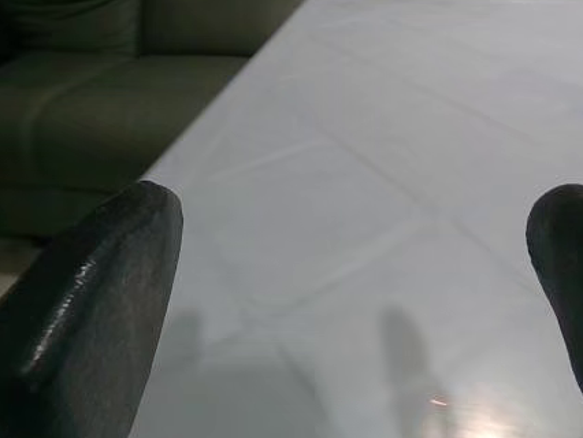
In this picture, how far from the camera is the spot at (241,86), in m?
Approx. 0.459 m.
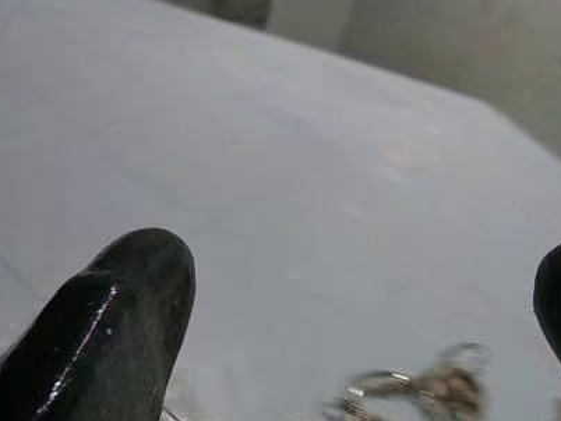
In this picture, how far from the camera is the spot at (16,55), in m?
Approx. 0.444 m.
